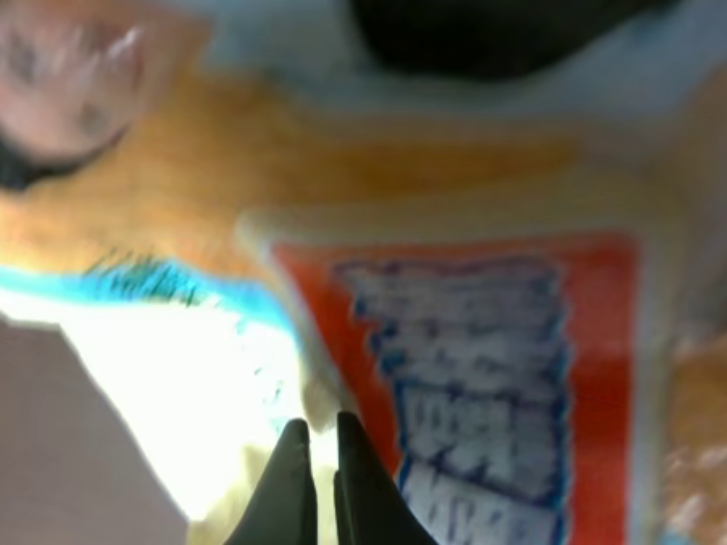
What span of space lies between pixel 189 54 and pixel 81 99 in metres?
0.026

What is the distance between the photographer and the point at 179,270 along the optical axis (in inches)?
4.61

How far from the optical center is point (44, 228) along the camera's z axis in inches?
4.60

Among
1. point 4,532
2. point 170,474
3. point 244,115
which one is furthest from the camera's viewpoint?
point 4,532

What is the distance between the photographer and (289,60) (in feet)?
0.348

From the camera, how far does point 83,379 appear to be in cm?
13.0

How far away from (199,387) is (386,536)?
0.083m

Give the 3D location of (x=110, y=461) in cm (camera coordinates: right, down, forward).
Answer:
(-7.3, 5.5, 14.4)

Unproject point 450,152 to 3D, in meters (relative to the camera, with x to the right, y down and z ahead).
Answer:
(0.018, -0.026, 0.115)

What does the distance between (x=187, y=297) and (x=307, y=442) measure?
0.172ft

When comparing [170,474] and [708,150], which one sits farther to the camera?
[170,474]

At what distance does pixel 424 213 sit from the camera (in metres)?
0.115

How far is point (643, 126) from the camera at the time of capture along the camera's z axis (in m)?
0.114

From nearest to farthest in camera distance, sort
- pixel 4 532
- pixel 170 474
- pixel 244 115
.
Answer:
pixel 244 115, pixel 170 474, pixel 4 532

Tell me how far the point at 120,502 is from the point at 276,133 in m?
0.122

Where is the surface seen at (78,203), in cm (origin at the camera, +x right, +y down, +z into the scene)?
(-6.6, -1.6, 11.5)

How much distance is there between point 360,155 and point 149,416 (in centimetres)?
8.9

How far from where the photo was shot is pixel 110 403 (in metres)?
0.133

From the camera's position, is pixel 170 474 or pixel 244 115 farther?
pixel 170 474

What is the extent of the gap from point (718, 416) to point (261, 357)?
0.358 ft

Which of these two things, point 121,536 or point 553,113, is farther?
point 121,536

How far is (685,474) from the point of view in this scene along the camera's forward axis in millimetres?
136

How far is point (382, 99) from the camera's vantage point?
11.1 centimetres
